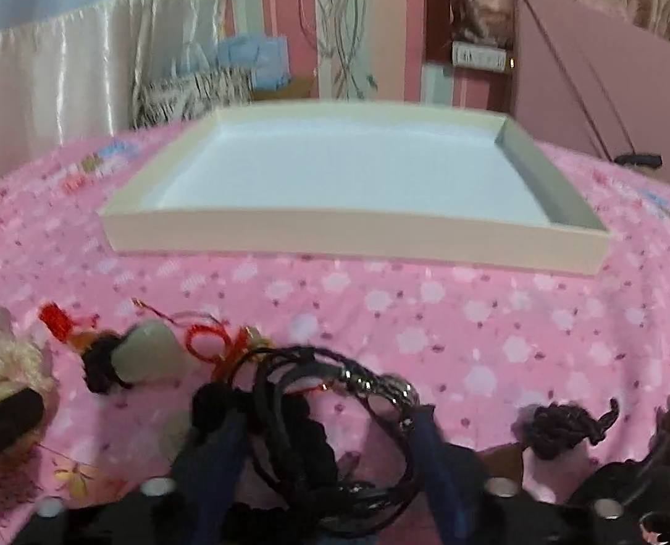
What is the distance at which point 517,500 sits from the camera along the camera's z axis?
6.4 centimetres

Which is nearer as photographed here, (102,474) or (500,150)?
(102,474)

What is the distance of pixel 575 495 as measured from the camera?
103 millimetres

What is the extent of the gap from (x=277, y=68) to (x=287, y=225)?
873mm

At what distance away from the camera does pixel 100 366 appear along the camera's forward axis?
0.146 m

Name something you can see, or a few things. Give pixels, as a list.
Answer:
- black cord bracelets [326,465]

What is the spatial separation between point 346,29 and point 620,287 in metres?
0.968

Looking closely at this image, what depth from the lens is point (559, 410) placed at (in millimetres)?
123

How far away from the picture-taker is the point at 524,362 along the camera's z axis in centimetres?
15.9

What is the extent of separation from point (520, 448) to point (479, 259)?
11.5cm

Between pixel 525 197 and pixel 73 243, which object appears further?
pixel 525 197

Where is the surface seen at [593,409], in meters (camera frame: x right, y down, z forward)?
(0.117, 0.058, 0.134)

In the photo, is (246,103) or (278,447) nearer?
(278,447)

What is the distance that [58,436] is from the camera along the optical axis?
0.125 meters

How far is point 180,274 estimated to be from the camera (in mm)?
213

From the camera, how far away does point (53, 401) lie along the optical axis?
0.456ft

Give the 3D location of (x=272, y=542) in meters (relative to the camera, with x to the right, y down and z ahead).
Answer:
(-0.019, 0.081, 0.093)

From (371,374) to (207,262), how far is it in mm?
131
